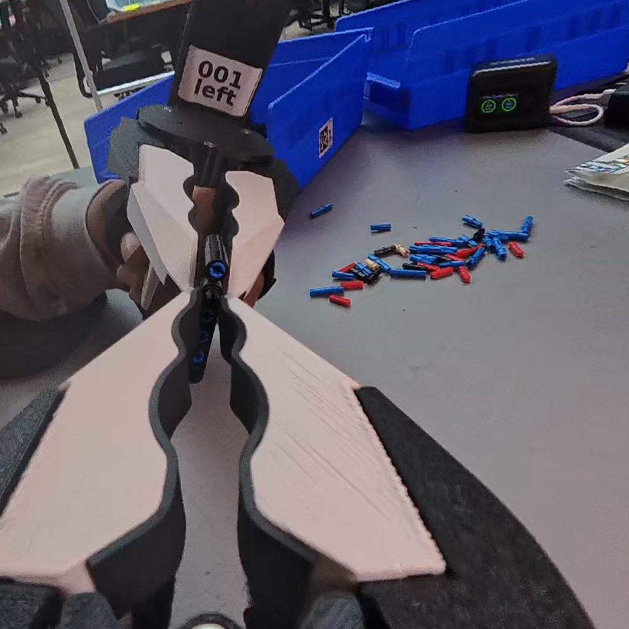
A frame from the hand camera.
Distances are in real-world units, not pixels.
distance from the point at (606, 518) to the point at (108, 501) is roughly 213 mm
The estimated depth of the point at (389, 324) from the camera is 324 mm.
The z-distance from the camera to the point at (622, 184) is 421 mm.
The distance between the camera and the point at (606, 518) comes out to 215 mm.
